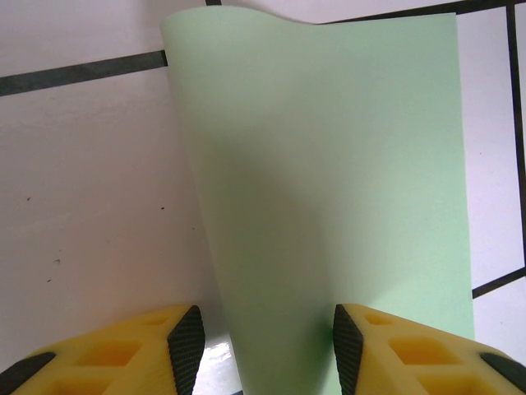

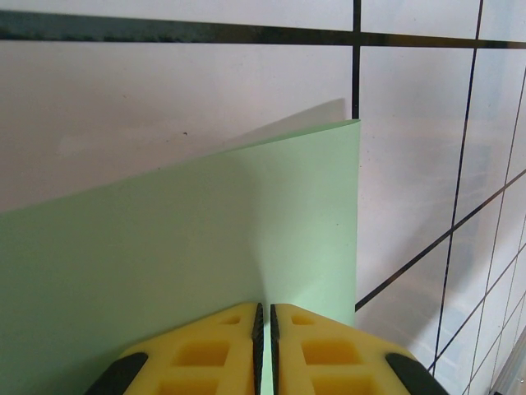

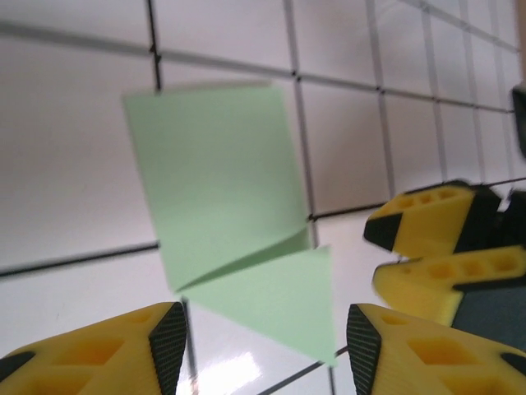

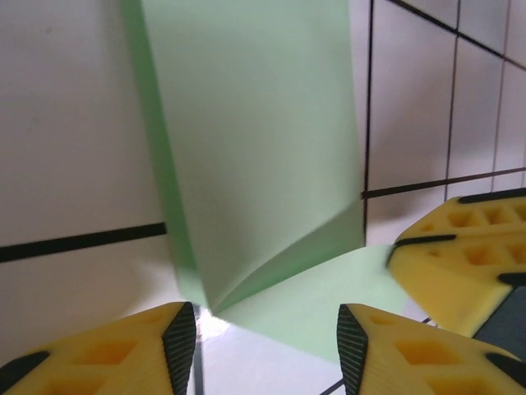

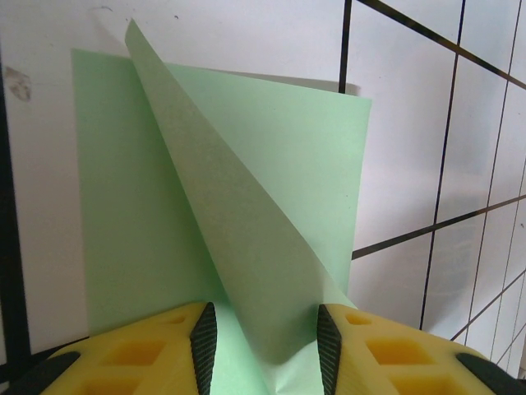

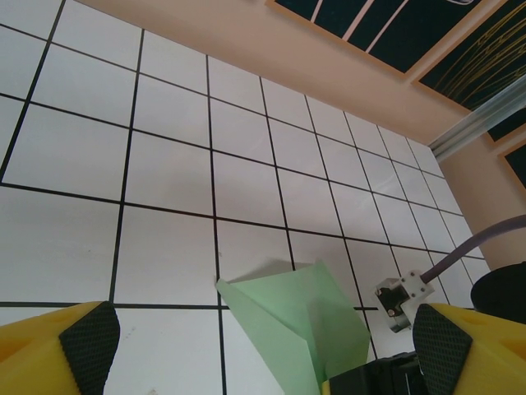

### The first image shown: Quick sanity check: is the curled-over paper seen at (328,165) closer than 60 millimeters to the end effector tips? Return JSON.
{"value": true}

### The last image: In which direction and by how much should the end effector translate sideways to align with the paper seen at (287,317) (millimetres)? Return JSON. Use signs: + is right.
{"right_mm": 26}

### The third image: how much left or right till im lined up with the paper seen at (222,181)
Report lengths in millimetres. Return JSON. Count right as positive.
{"right_mm": -25}

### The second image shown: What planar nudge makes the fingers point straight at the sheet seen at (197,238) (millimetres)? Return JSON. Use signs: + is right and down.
{"right_mm": -16, "down_mm": -31}

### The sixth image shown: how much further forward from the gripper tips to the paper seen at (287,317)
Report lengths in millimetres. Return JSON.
{"value_mm": 190}

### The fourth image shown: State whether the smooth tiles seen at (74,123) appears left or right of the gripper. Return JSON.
{"value": "left"}

